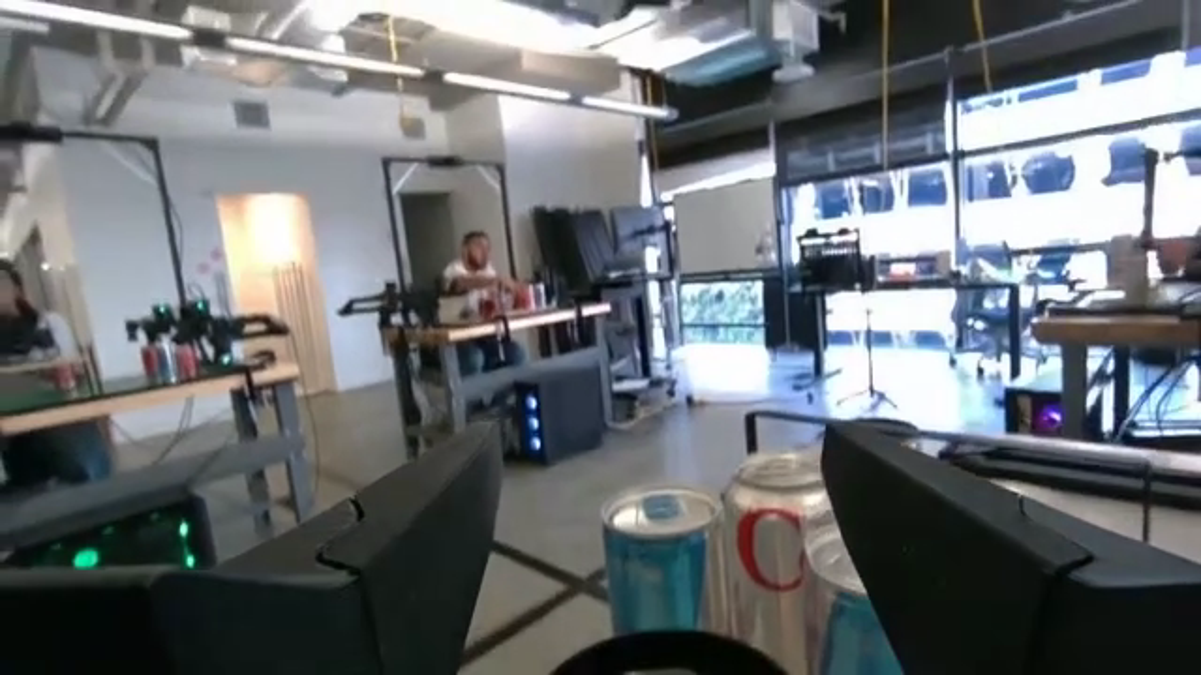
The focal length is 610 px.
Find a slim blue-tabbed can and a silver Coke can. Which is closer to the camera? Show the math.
Slim blue-tabbed can: pixel (661, 518), depth ≈ 25.5 cm
Silver Coke can: pixel (774, 497), depth ≈ 30.1 cm
Comparison: 25.5 < 30.1
Closer to the camera: slim blue-tabbed can
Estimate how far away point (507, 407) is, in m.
3.180
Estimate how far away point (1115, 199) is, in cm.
353.7
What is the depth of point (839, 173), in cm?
442.7
